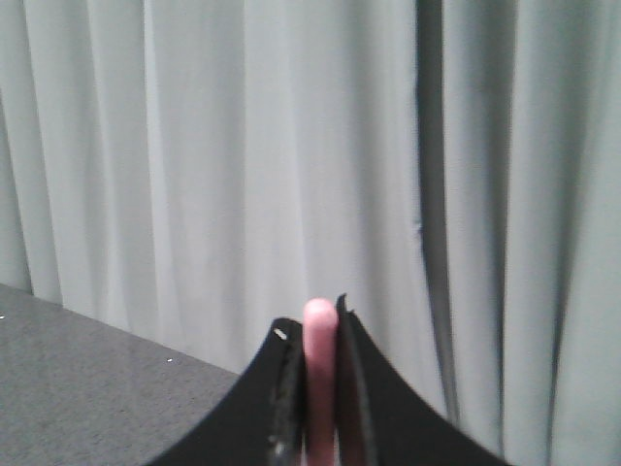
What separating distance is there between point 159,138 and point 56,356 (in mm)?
428

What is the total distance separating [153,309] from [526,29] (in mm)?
717

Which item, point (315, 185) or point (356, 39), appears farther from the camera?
point (315, 185)

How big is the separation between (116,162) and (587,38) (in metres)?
0.686

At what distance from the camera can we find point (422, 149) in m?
0.556

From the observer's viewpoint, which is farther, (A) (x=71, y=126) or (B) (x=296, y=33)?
(A) (x=71, y=126)

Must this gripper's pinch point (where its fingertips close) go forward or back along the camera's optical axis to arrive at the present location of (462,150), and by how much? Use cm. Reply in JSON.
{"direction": "forward", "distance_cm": 40.4}

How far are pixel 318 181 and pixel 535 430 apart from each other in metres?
0.392

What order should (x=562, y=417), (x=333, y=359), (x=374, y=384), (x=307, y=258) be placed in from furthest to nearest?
1. (x=307, y=258)
2. (x=562, y=417)
3. (x=333, y=359)
4. (x=374, y=384)

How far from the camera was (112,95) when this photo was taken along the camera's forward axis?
2.554 ft

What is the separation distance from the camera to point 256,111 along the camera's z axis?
0.673 metres

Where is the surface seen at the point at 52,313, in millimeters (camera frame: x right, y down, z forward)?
(-523, 188, 992)

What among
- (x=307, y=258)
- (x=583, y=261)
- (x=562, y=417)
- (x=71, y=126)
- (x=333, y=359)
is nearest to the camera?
(x=333, y=359)

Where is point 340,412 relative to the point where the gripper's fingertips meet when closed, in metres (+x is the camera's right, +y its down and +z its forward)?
(0.003, 0.005, -0.022)

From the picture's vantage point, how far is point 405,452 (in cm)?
6.2

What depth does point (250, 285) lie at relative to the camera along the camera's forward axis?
0.752 metres

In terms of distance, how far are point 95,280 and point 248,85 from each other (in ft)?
1.739

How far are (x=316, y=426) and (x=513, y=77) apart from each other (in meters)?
0.508

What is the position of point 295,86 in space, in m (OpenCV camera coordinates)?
(-0.015, -0.170, 0.604)

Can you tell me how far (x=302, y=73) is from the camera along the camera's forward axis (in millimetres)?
595

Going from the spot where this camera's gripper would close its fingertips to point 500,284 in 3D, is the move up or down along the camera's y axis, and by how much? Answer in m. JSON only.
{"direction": "down", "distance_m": 0.041}

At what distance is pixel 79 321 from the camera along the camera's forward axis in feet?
3.140

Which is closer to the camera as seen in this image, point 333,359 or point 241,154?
point 333,359

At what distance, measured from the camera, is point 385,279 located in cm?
62.8

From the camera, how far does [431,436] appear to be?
0.066m

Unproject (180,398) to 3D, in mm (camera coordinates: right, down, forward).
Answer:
(-192, 269, 733)

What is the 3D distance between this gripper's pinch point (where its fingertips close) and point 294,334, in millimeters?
18
